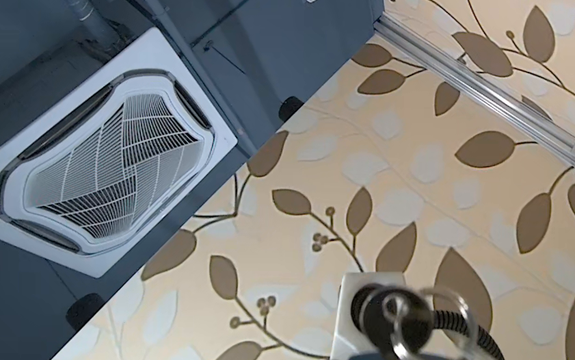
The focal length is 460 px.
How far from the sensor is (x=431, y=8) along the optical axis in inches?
32.44

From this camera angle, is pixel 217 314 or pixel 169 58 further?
pixel 169 58

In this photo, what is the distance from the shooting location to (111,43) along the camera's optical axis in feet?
7.609

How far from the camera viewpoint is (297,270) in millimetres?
849

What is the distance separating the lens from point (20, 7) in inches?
87.06

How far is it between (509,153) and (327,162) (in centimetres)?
35.4

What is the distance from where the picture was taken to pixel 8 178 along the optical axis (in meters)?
2.337

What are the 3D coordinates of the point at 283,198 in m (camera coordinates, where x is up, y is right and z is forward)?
(-0.030, 0.004, 0.913)

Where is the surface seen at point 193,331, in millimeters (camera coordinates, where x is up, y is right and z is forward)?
(-230, -140, 864)

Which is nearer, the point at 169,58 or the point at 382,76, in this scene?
the point at 382,76

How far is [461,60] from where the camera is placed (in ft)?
2.843

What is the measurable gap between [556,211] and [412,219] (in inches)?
10.24

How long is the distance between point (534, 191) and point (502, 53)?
0.246m

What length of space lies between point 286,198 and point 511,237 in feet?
1.379

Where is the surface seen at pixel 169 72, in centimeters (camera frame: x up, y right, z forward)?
(50.4, -53.8, 243.3)

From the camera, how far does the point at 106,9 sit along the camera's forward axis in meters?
2.343

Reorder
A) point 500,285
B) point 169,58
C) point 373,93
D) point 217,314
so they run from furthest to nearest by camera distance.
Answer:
point 169,58 → point 373,93 → point 217,314 → point 500,285

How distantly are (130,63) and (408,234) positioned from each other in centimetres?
184.9

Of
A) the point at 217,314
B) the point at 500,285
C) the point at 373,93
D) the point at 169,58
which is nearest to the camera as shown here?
the point at 500,285

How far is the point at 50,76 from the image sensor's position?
2386mm

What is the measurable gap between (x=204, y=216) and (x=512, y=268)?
57.1 centimetres

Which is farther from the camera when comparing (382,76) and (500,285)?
(382,76)

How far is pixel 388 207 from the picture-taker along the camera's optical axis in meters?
0.841
